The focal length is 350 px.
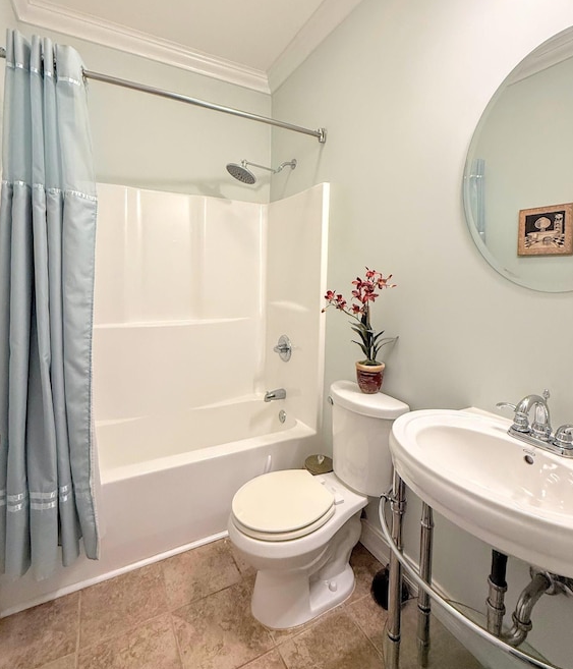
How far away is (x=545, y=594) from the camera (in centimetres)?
86

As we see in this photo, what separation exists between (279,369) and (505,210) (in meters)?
1.50

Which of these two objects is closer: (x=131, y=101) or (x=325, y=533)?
(x=325, y=533)

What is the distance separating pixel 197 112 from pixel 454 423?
223cm

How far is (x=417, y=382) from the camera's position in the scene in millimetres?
1332

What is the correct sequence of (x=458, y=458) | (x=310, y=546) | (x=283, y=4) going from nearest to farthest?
1. (x=458, y=458)
2. (x=310, y=546)
3. (x=283, y=4)

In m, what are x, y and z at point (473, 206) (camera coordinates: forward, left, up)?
(1.14, -0.60, 0.41)

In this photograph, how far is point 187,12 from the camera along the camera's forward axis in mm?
1780

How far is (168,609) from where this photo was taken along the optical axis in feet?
4.24

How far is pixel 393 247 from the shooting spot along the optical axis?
144 cm

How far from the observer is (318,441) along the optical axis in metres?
1.86

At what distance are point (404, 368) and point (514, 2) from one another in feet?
3.77

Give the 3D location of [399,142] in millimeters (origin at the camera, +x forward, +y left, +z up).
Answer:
(1412, -446, 752)

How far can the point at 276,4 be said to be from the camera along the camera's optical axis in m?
1.72

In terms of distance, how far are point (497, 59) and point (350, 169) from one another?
68 cm

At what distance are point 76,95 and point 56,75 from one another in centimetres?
8

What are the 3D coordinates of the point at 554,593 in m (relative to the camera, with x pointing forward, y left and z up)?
(0.81, -0.65, -0.63)

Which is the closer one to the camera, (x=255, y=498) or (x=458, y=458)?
(x=458, y=458)

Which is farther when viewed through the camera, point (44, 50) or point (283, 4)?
point (283, 4)

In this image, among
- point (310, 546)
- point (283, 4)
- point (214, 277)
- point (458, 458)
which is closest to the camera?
point (458, 458)

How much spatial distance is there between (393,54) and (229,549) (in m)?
2.25

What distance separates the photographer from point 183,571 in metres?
1.47

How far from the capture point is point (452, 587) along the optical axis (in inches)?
46.9
